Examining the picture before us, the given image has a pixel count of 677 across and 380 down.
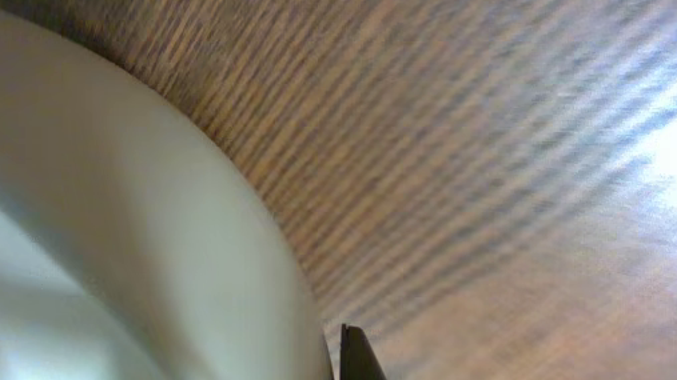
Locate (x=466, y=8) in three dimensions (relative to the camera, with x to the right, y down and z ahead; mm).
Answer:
(25, -36, 87)

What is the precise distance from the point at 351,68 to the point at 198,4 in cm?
3.5

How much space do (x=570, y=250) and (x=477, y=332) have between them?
0.101 ft

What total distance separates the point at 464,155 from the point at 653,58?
40mm

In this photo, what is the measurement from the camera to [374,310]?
0.11 m

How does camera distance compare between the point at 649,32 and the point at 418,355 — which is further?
the point at 418,355

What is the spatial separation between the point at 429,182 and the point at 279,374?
2.19 inches

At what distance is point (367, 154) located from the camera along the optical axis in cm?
9.8

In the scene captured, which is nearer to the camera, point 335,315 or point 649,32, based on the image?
point 649,32

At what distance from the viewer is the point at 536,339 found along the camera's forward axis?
113 millimetres

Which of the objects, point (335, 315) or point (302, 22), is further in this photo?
point (335, 315)

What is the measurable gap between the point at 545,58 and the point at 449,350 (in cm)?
7.5

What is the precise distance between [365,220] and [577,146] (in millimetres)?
48

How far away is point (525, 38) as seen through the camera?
0.289 feet

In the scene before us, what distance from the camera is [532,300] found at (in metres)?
0.11

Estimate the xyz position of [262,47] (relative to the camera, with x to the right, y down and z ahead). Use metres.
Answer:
(-0.016, -0.030, 0.091)

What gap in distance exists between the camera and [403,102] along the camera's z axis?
0.09 m

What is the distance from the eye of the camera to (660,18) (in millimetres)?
86

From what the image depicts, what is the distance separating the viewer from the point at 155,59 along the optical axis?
0.09m

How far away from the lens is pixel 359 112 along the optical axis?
9.5 centimetres

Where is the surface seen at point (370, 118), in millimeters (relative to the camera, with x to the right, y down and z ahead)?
(7, -16, 95)
